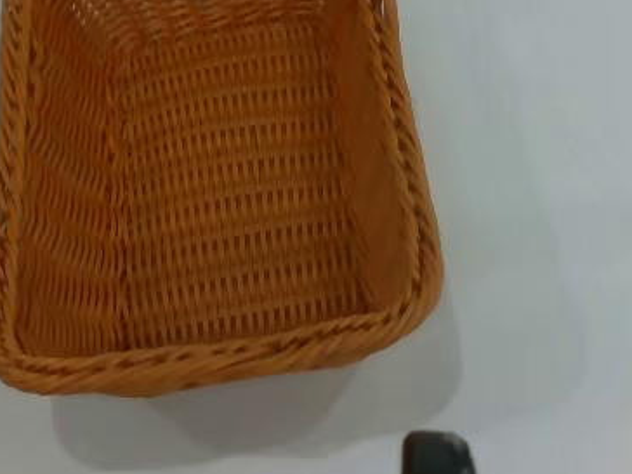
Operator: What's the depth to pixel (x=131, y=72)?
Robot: I'd estimate 62.2cm.
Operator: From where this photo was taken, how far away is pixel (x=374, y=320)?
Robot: Depth: 41.6cm.
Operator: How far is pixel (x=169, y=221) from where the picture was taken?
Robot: The depth is 56.5cm.
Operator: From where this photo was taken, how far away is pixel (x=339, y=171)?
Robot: 56.9cm from the camera.
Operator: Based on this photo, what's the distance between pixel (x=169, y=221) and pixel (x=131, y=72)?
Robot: It's about 11.0cm.
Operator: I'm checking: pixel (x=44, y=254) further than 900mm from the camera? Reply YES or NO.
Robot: NO
